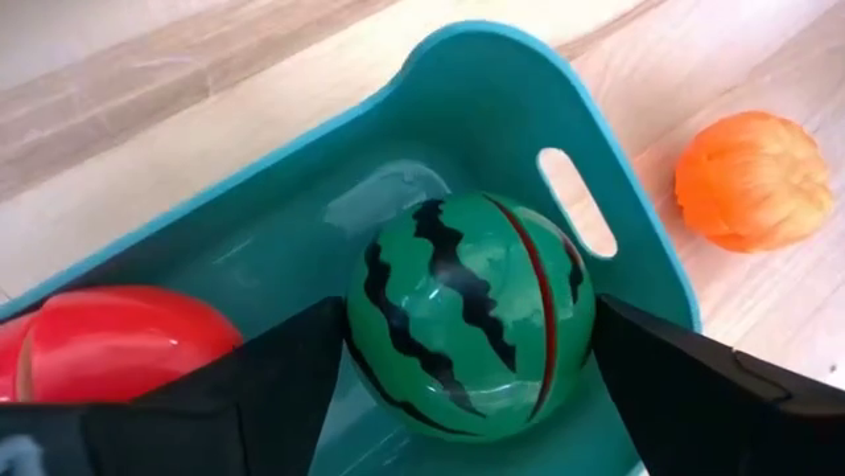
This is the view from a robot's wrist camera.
The red plastic tomato at (119,337), compared to the ball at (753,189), appears on the left side in the image.
In the frame, the ball relative to the striped round green toy watermelon is on the right.
Pushing the striped round green toy watermelon to the ball moves it, in depth from the camera, farther
Pushing the ball to the red plastic tomato at (119,337) moves it, in depth from the camera, closer
Vertical direction of the ball from the red plastic tomato at (119,337) in the frame: up
Vertical direction of the ball from the striped round green toy watermelon in the frame: up
